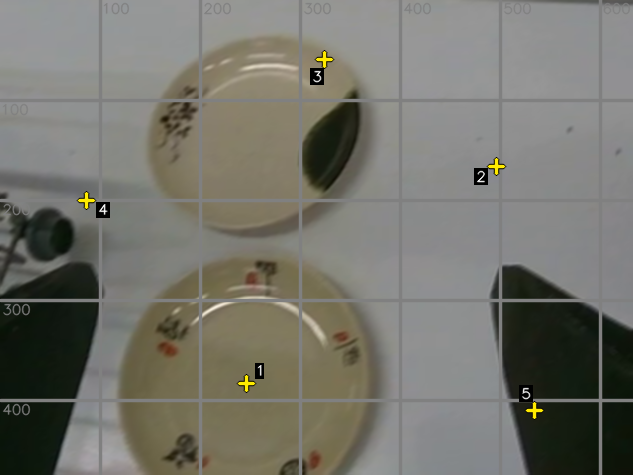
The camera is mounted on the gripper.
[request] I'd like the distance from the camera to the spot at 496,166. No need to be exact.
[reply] About 442 mm
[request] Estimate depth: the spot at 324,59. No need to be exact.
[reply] About 491 mm
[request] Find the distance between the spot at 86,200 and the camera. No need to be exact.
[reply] About 498 mm
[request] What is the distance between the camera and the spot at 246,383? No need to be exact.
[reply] About 424 mm
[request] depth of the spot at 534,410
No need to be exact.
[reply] About 124 mm
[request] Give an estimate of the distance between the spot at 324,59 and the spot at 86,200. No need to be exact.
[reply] About 197 mm
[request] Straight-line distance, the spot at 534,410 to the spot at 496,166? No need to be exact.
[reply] About 335 mm
